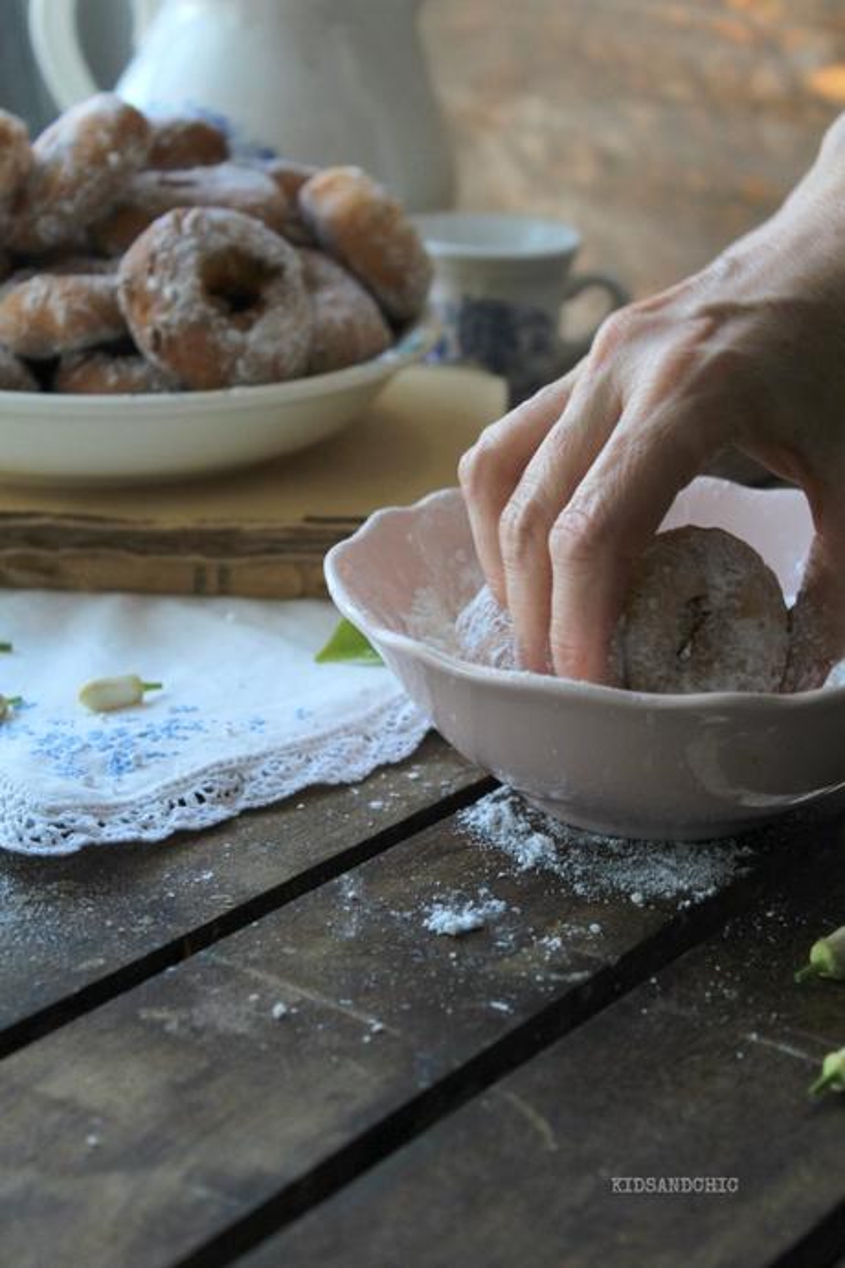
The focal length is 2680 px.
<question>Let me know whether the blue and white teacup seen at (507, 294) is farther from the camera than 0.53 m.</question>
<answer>yes</answer>
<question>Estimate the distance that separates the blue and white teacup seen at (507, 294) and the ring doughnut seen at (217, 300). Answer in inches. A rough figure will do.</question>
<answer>roughly 10 in</answer>
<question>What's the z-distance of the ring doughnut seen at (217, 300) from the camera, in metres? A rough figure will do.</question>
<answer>I'd estimate 1.01 m.</answer>
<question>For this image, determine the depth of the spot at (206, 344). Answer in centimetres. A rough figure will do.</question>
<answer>I'd estimate 100 cm.</answer>
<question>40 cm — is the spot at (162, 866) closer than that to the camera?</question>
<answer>no</answer>
